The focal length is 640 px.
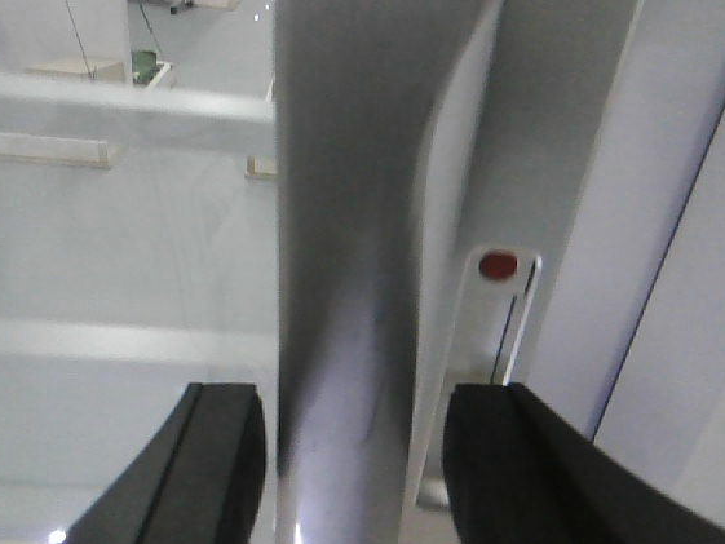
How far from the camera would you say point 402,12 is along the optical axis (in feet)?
0.213

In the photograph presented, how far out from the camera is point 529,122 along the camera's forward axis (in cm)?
21.0

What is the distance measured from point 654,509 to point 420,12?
0.061 meters

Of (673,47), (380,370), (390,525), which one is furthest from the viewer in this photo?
(673,47)

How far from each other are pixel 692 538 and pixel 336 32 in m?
0.065

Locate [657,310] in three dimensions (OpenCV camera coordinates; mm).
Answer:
(117, 15, 257)

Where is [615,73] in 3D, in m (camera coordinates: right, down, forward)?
(0.078, -0.062, 0.199)

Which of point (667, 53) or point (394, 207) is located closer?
point (394, 207)

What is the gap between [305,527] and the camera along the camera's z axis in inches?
4.79

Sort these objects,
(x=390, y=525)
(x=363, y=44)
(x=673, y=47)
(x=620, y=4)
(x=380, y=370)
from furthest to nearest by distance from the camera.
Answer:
1. (x=673, y=47)
2. (x=620, y=4)
3. (x=390, y=525)
4. (x=380, y=370)
5. (x=363, y=44)

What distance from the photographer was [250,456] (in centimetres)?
9.8

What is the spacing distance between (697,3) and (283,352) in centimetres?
20.8

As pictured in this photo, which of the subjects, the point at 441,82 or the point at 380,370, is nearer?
the point at 441,82

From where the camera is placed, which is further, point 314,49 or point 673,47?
point 673,47

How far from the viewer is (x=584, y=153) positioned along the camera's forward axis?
21.1 centimetres

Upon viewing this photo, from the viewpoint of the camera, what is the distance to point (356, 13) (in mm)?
66

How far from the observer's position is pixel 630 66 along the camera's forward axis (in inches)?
9.25

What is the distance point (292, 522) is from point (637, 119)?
194mm

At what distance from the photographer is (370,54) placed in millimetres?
68

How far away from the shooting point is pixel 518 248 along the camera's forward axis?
22.4 cm

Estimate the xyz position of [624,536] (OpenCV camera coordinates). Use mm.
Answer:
(28, 28, 69)

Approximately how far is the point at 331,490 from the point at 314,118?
0.068 m
